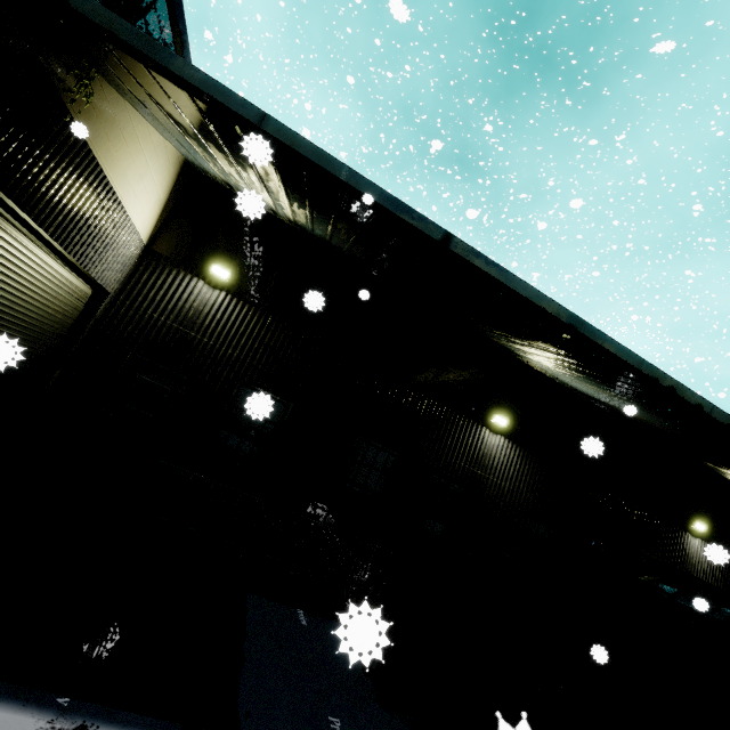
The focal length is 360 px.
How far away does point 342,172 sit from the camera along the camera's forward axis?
13.7 ft

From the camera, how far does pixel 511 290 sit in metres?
4.79

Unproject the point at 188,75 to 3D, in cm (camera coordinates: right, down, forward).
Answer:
(-183, -300, 378)

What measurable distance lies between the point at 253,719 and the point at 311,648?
6.11 feet

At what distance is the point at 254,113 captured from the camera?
155 inches

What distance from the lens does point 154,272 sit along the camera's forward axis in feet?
29.8

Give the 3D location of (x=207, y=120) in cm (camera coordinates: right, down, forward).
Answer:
(-195, -302, 450)

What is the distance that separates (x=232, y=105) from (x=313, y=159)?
971 mm

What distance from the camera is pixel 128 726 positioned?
115 inches

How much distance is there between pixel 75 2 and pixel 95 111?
2.38 m

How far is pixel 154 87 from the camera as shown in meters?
4.34

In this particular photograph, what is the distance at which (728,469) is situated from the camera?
34.2 ft

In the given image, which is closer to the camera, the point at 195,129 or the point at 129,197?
the point at 195,129

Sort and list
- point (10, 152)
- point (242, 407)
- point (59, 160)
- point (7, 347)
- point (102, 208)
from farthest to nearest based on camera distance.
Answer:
1. point (242, 407)
2. point (102, 208)
3. point (59, 160)
4. point (10, 152)
5. point (7, 347)

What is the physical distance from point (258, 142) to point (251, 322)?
309 inches

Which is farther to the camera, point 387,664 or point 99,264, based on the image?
point 99,264

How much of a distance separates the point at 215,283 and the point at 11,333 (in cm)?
415

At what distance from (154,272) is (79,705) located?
8.49 metres

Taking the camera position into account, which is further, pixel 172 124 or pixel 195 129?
pixel 172 124

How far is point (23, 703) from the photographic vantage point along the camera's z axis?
8.98 feet

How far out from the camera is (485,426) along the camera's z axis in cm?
1145

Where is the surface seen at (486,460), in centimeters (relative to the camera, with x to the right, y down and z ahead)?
(376, 295, 1130)

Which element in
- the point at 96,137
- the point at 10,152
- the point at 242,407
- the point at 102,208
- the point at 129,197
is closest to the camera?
the point at 10,152
